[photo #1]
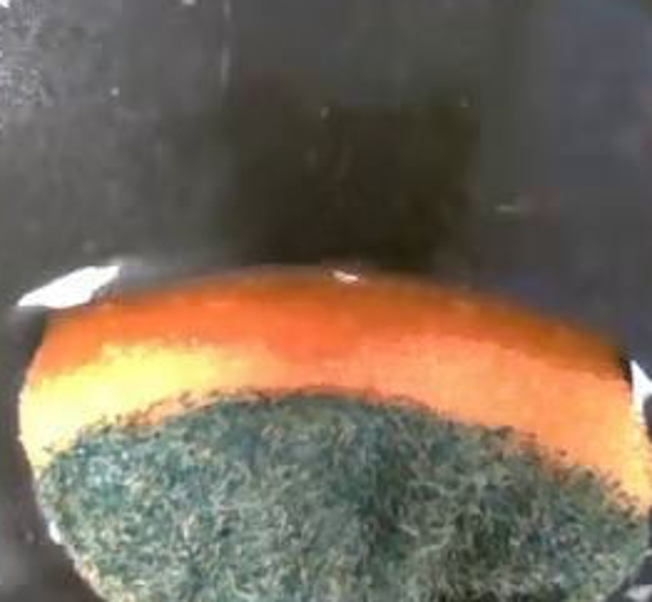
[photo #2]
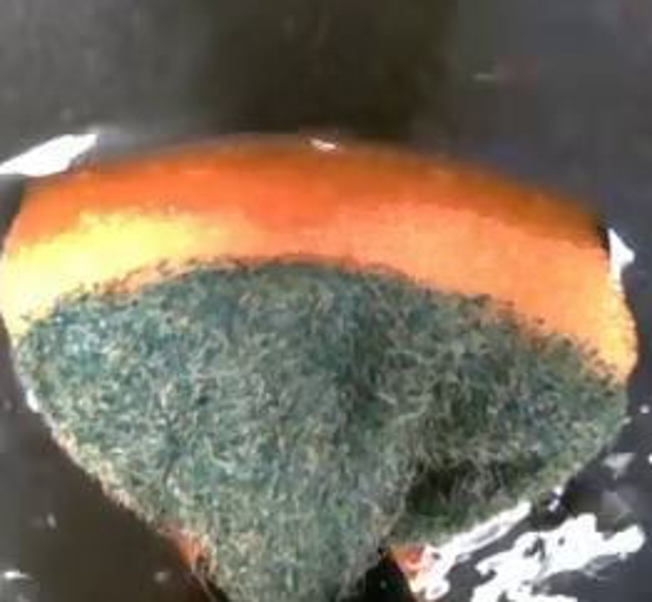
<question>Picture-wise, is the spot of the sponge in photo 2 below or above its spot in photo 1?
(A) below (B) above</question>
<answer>(B)</answer>
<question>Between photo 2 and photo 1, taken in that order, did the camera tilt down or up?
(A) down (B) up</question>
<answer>(B)</answer>
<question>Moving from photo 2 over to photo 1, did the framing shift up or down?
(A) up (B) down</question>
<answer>(A)</answer>
